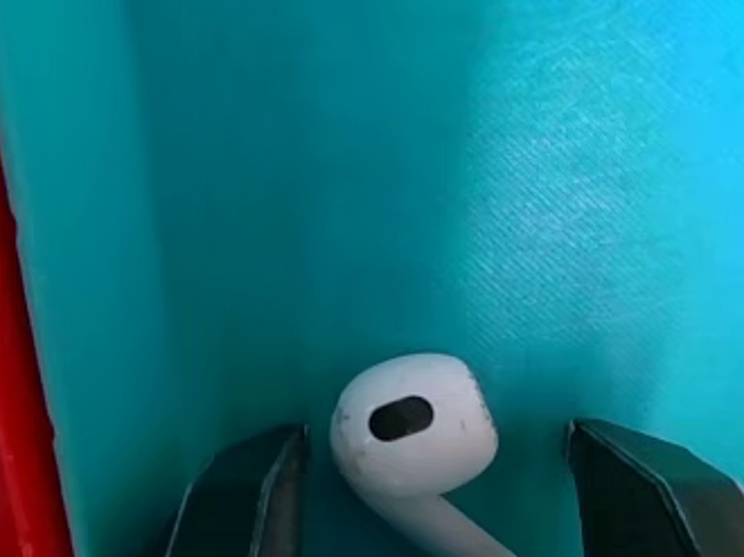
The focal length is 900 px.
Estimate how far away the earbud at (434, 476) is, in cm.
9.2
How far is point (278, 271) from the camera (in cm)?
9.5
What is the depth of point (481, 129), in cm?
8.9
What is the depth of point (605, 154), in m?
0.093
